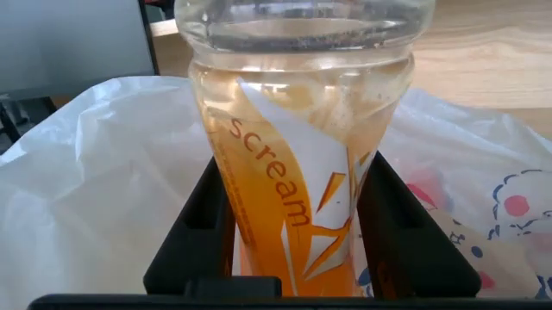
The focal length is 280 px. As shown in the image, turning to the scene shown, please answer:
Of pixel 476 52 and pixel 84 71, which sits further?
pixel 84 71

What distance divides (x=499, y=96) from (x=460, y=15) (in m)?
0.12

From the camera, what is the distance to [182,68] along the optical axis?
20.45 inches

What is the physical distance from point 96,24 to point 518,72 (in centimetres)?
56.0

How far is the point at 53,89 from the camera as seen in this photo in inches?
17.98

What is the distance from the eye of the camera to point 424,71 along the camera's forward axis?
0.38m

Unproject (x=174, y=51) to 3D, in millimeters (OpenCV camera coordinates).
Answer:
(-181, -187, 501)

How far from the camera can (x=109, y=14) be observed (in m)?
0.40

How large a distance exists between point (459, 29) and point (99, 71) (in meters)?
0.51

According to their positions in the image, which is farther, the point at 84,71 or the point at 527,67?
the point at 84,71

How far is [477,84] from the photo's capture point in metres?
0.36

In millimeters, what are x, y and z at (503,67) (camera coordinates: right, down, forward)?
(274, -106, 338)

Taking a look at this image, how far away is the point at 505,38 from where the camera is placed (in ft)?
1.06

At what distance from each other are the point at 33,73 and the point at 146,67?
18.6 centimetres

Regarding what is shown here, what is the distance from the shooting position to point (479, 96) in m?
0.36

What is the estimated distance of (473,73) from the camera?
1.156 ft

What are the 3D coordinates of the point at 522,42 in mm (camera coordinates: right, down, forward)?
(281, -129, 320)

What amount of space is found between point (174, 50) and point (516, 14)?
485mm

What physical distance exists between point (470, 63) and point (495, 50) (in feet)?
0.09

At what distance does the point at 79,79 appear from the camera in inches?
17.58
